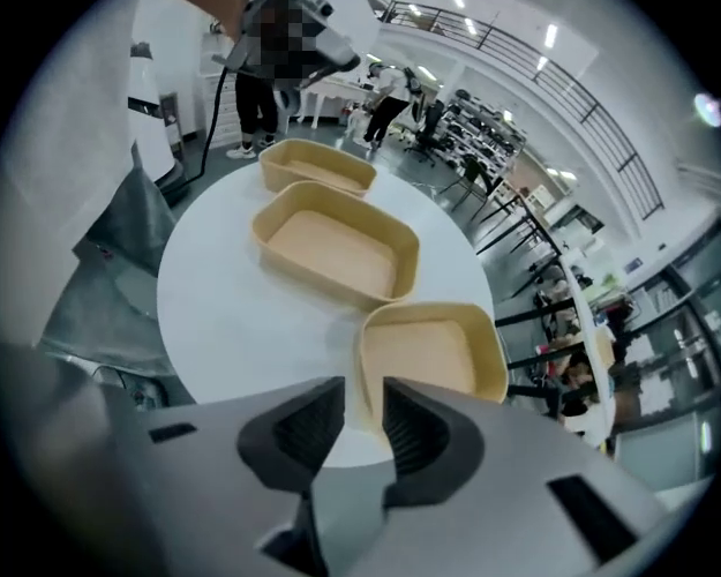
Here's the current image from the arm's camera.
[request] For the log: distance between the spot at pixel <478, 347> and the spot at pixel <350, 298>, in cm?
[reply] The distance is about 16.8 cm.
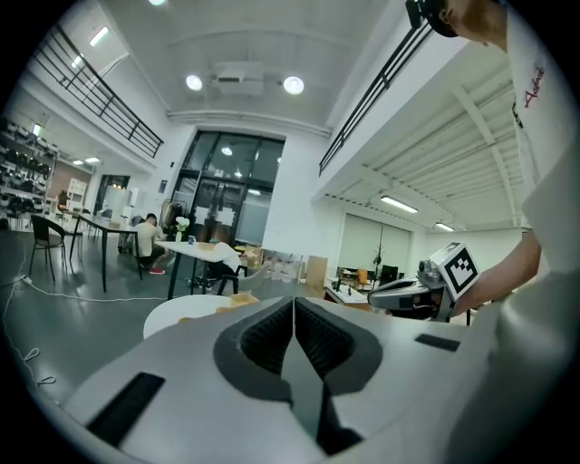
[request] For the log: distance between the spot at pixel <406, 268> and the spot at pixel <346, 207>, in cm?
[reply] The distance is about 398.0 cm.
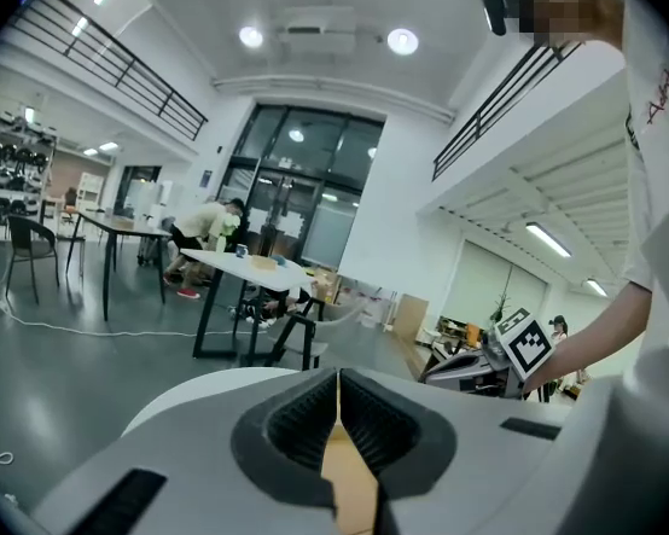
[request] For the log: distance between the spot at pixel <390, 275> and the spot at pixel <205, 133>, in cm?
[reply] The distance is about 599.0 cm.
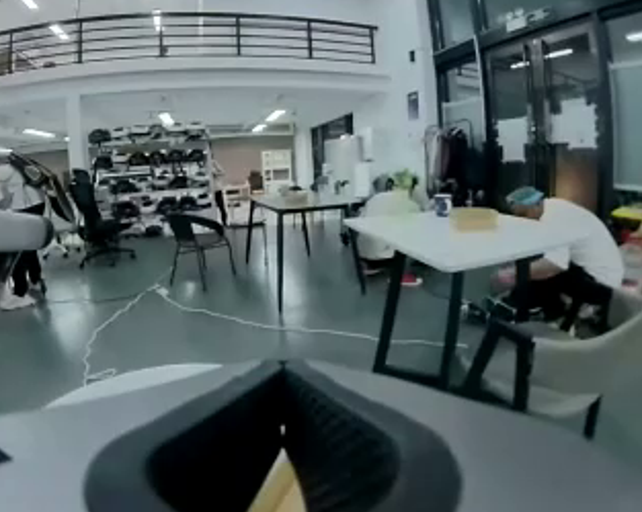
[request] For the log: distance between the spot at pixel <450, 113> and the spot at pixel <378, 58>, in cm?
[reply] The distance is about 194.9 cm.
